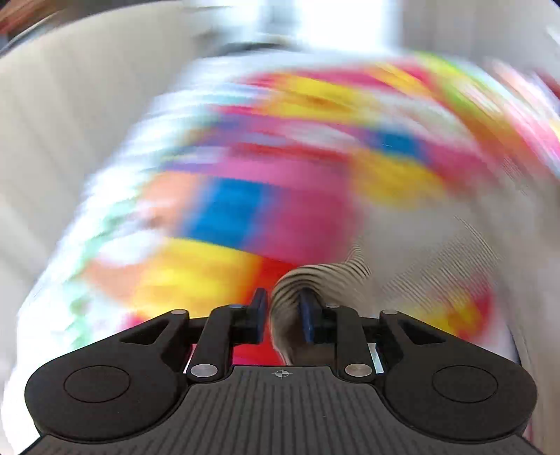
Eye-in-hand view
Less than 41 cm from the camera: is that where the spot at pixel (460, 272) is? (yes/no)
yes
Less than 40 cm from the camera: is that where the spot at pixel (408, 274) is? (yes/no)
yes
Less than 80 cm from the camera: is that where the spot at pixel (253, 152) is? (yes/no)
yes
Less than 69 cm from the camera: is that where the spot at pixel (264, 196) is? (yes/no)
yes
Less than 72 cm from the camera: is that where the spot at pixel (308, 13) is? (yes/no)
no
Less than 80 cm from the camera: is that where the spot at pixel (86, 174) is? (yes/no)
yes
